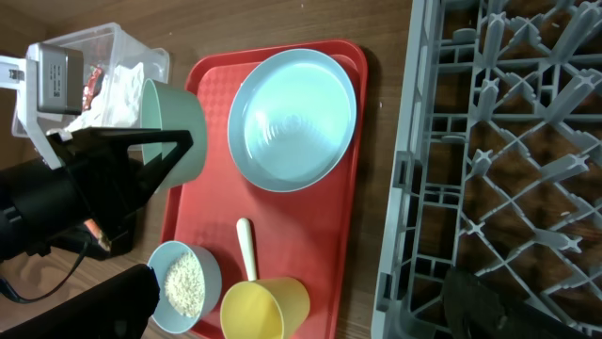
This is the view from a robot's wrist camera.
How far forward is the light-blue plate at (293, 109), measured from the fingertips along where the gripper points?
324 mm
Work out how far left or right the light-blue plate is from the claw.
left: 7 mm
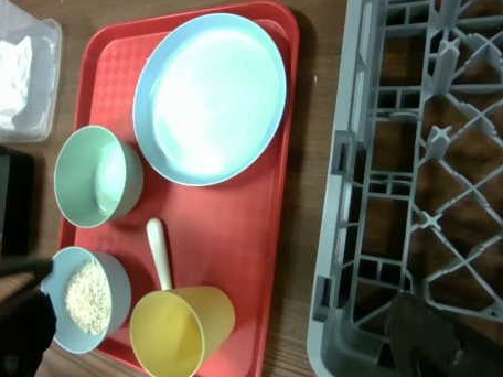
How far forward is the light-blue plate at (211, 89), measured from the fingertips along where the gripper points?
324 mm
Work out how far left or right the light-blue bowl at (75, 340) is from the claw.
left: 172 mm
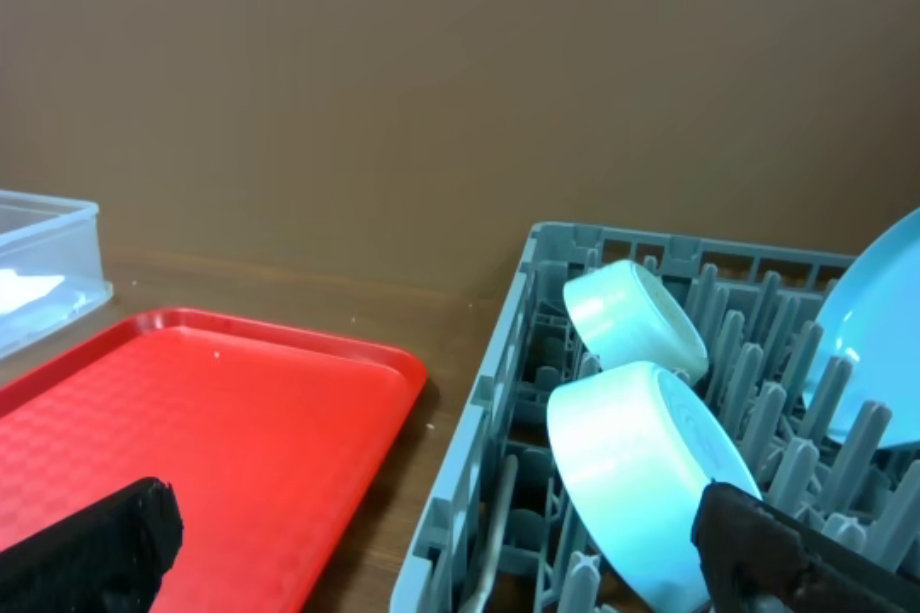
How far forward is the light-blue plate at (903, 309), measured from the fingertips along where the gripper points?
283 mm
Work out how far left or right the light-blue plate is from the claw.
right: 331 mm
